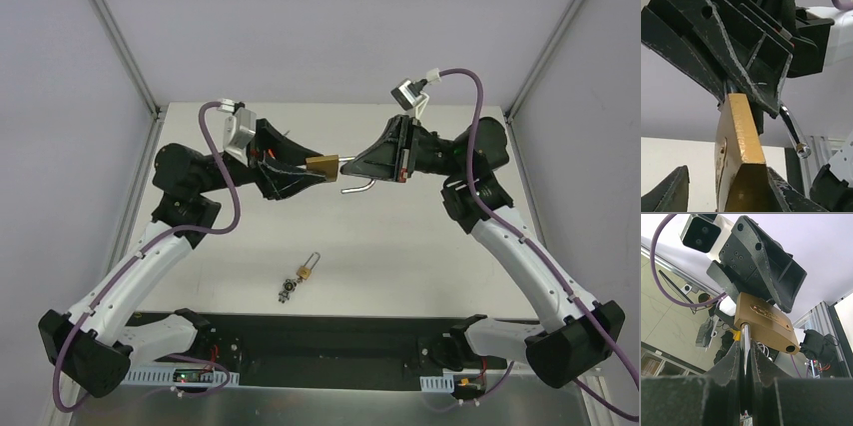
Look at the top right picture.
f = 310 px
what depth is the padlock near 742,181 at
[cm] Roughly is fine. Number only.
11
Distance between the padlock near 742,181 and the spot at 810,24 please
[cm] Roughly is fine. Number only.
25
how far apart the spot at 719,148 and the spot at 753,156
[cm] Roughly is fine. Number only.
4
For the spot at 719,148 and the spot at 753,156, which is farther from the camera?
spot at 719,148
Which one is farther, camera-wise: the spot at 810,24 or the spot at 712,133?
spot at 712,133
Does the spot at 792,10 appear deeper in the image than the spot at 816,129? Reply YES or NO.
NO
